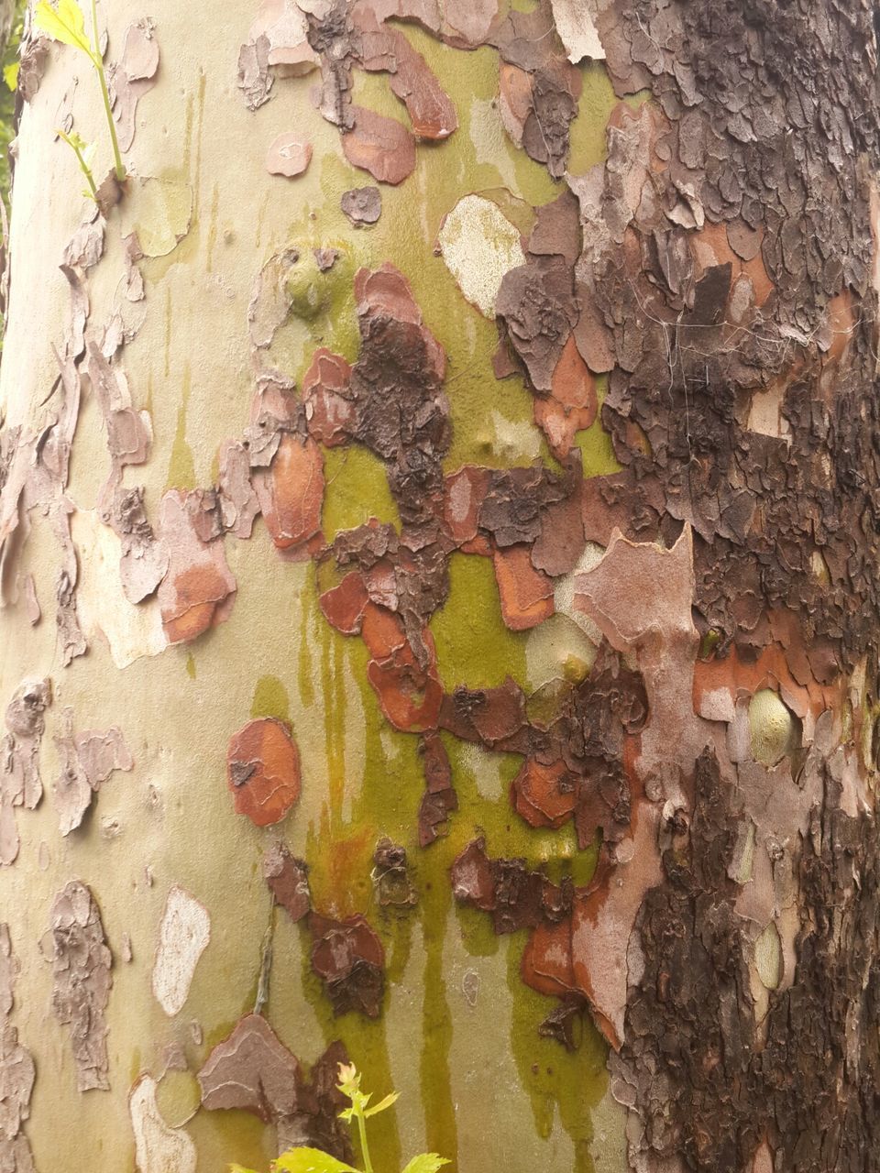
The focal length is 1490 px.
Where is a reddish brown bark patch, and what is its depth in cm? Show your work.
Pixel: (292, 491)
Edges: (286, 549), (297, 436)
Apparent span = sqrt((297 - 286)^2 + (549 - 436)^2) = 114 px
True span: about 6.6 cm
Depth = focal length * true span / apparent span = 1490 * 6.6 / 114 = 86.3 cm
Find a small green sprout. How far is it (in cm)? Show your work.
Pixel: (82, 158)
Edges: (71, 132), (96, 201)
Apparent span = sqrt((96 - 71)^2 + (201 - 132)^2) = 73 px
True span: about 4.6 cm
Depth = focal length * true span / apparent span = 1490 * 4.6 / 73 = 93.9 cm
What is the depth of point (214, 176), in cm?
90.7
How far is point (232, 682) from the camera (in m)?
0.871
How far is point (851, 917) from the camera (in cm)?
95.9
